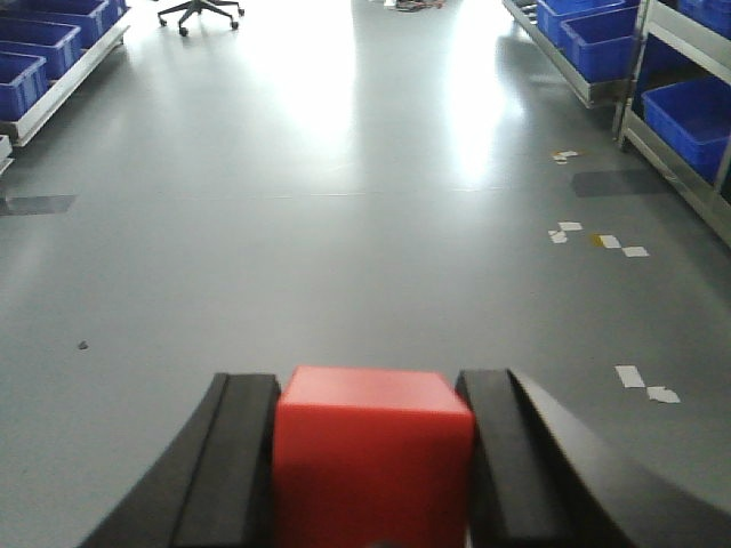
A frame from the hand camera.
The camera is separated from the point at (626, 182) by 2.11 m.
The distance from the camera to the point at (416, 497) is 0.10 m.
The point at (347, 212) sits 2.04 m from the camera.
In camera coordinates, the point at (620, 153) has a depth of 2.29 m.
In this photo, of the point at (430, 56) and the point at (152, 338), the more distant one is the point at (430, 56).
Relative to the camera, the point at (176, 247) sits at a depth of 1.91 m.
